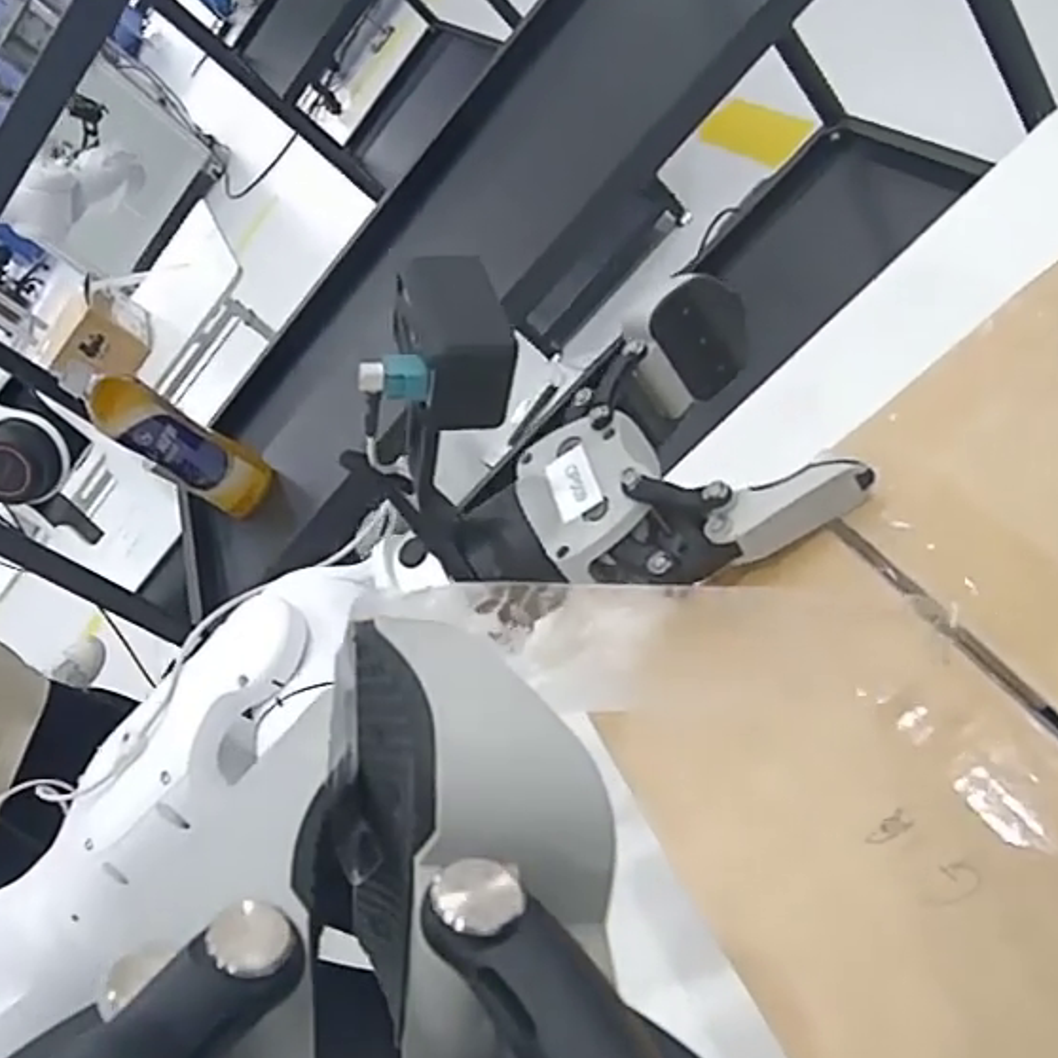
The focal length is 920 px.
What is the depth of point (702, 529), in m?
0.34
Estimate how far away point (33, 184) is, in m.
1.35
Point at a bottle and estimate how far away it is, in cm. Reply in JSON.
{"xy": [196, 457], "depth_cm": 82.9}
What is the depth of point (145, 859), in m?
0.43
